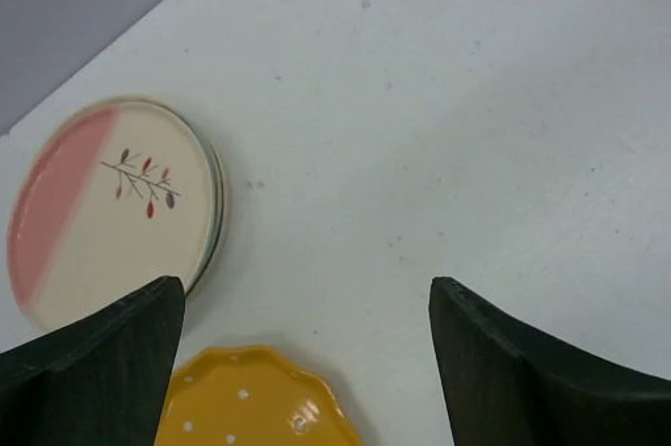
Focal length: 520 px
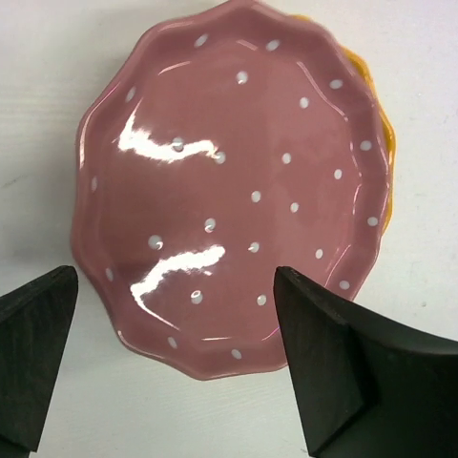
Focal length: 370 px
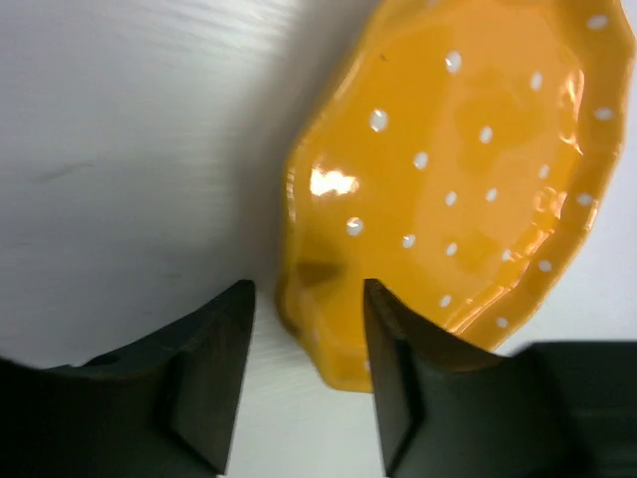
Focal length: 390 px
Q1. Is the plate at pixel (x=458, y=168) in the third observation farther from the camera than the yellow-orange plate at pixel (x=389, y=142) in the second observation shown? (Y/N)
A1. N.

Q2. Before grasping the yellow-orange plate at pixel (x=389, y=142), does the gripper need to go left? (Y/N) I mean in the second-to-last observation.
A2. N.

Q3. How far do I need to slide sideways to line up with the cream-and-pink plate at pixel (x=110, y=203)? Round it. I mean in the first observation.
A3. Left by 17 cm.

